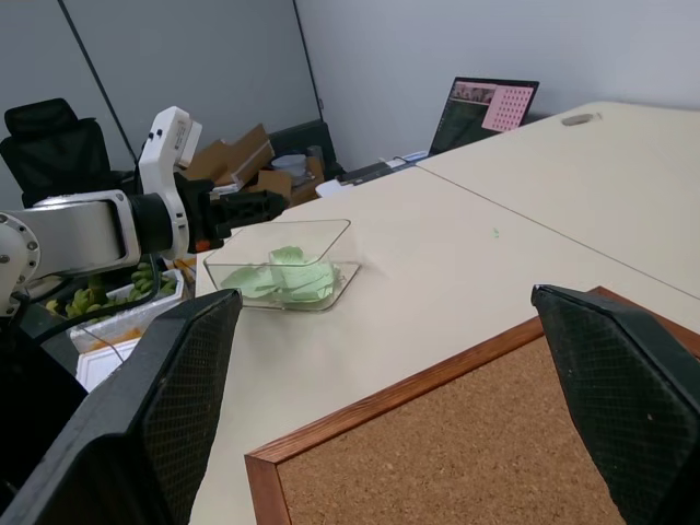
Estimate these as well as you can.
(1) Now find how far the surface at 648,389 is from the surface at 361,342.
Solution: 0.315 m.
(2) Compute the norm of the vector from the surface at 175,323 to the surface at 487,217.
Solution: 0.500 m.
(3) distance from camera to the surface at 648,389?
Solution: 0.064 m.
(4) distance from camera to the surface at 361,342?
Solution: 0.374 m.
